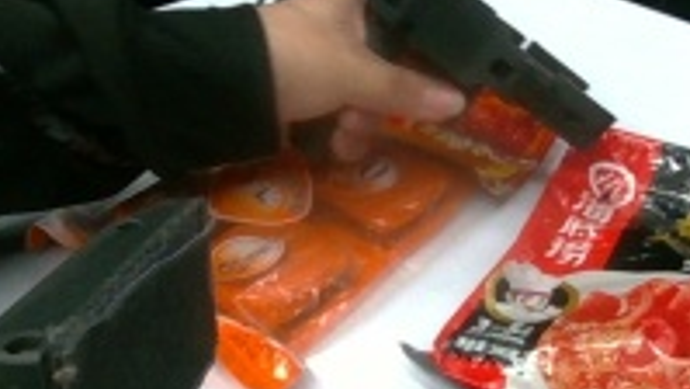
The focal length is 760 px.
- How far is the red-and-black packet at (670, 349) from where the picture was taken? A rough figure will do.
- Roughly 258 mm from the viewpoint.
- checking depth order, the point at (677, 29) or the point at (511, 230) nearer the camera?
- The point at (511, 230) is closest.
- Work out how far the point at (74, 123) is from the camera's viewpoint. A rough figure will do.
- About 333 mm from the camera.
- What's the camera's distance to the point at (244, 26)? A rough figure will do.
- Its depth is about 340 mm.
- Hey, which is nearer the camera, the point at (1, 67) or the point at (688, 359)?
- It looks like the point at (688, 359) is nearer.
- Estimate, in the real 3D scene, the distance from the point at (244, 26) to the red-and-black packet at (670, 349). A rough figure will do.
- I get 222 mm.
